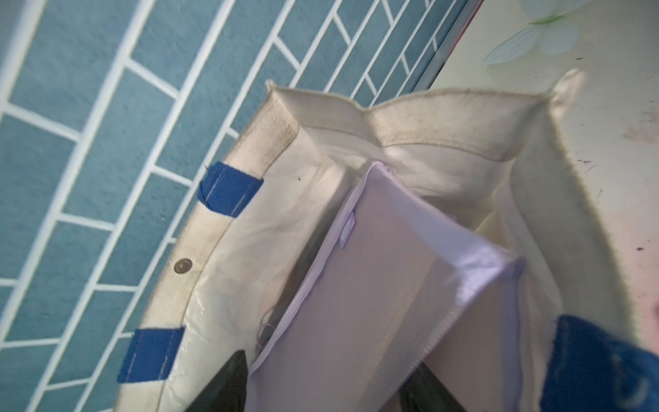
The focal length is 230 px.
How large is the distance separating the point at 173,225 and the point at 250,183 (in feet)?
0.39

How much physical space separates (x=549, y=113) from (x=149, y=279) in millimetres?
326

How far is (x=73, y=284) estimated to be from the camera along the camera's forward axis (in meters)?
0.21

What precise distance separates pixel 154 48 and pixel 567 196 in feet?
0.81

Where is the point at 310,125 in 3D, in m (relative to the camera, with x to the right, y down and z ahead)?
(-0.008, -0.059, 0.154)

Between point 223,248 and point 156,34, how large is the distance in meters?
0.16

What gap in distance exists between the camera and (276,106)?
145mm

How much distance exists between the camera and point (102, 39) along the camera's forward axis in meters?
0.15

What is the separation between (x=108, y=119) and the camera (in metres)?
0.17

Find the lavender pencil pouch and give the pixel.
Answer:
(374, 285)

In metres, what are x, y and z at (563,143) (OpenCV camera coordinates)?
(0.074, -0.022, 0.071)

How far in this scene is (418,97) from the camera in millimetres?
97

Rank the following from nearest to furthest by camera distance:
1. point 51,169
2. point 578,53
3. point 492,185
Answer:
point 492,185 < point 51,169 < point 578,53

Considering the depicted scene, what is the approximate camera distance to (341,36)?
0.25 metres

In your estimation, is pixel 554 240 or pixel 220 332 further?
pixel 220 332

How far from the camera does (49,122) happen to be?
15.5cm

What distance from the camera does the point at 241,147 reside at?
15.8 centimetres
